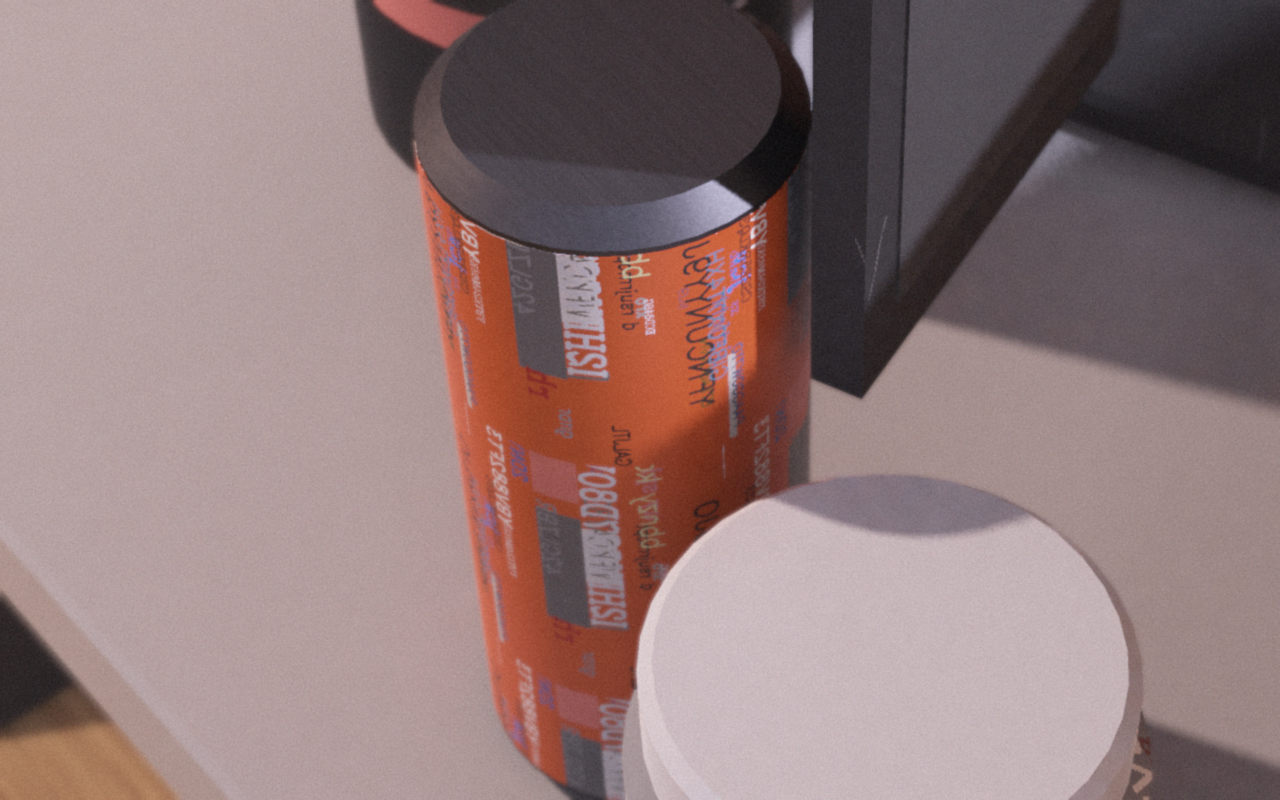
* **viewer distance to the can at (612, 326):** 14 inches
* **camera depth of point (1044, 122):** 16 inches
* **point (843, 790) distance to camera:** 13 inches
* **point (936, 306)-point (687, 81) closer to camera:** Point (687, 81)
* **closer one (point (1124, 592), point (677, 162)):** Point (677, 162)
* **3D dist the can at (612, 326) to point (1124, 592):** 6 inches
